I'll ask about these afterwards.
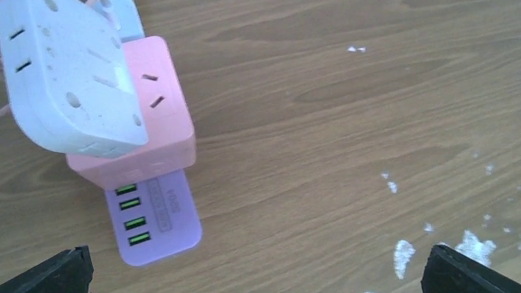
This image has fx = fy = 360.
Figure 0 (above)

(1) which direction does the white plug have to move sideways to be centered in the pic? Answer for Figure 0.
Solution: Right.
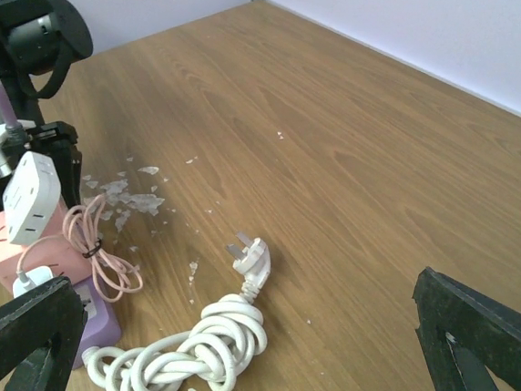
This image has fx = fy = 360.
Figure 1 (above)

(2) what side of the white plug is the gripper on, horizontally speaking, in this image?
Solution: Right.
